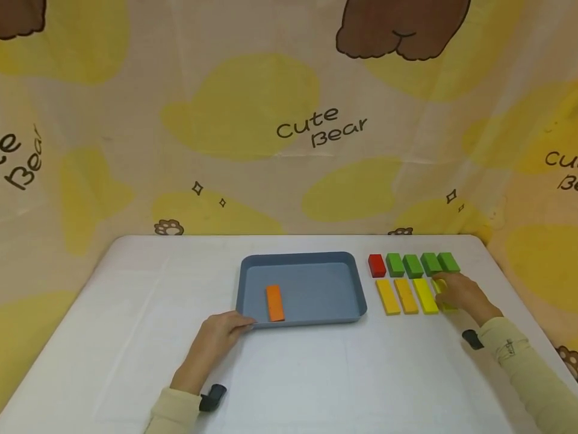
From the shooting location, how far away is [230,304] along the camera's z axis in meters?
0.65

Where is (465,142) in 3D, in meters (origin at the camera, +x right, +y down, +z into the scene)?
(0.390, -0.183, 0.600)

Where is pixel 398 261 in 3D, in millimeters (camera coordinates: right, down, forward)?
(275, 124, 694)

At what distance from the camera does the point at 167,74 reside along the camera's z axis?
1.649 ft

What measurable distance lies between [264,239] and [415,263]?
1.313ft

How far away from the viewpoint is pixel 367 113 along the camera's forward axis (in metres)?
0.56

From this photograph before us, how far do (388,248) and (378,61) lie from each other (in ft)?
1.57

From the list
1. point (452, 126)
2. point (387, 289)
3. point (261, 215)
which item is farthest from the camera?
point (261, 215)

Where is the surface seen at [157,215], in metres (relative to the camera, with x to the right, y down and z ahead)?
(-0.333, -0.005, 0.751)

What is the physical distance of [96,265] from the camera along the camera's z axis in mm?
725

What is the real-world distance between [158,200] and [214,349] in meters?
0.42

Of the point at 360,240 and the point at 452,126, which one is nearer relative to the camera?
the point at 452,126

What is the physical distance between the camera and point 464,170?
0.66 meters

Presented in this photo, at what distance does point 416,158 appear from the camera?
621mm

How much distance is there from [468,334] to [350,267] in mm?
287

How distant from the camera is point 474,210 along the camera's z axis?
74.8 centimetres

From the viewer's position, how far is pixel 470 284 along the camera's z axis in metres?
0.55

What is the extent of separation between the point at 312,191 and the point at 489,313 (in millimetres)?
446

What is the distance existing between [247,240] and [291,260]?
0.14 m

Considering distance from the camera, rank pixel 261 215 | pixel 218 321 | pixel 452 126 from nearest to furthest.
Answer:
pixel 218 321, pixel 452 126, pixel 261 215

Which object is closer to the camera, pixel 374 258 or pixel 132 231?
pixel 374 258

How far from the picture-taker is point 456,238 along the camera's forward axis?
30.59 inches

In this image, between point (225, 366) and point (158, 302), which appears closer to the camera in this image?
point (225, 366)
